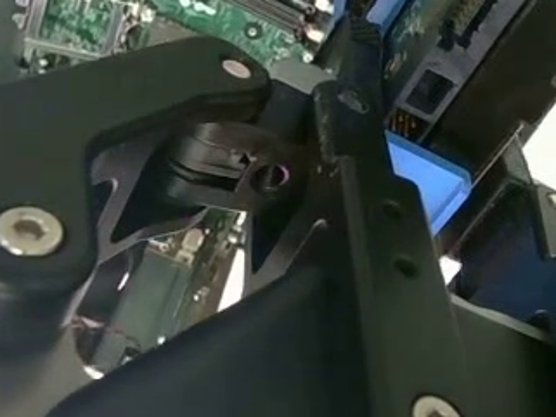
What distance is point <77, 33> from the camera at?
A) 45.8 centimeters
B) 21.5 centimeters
A) 45.8 centimeters
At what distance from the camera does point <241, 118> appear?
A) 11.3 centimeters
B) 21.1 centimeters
A) 11.3 centimeters
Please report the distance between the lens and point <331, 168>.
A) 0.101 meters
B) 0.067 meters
A) 0.101 meters
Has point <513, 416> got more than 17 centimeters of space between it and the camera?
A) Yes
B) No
B) No
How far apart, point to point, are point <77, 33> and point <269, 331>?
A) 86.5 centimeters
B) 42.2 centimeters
B) 42.2 centimeters
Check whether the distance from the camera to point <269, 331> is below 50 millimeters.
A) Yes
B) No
B) No
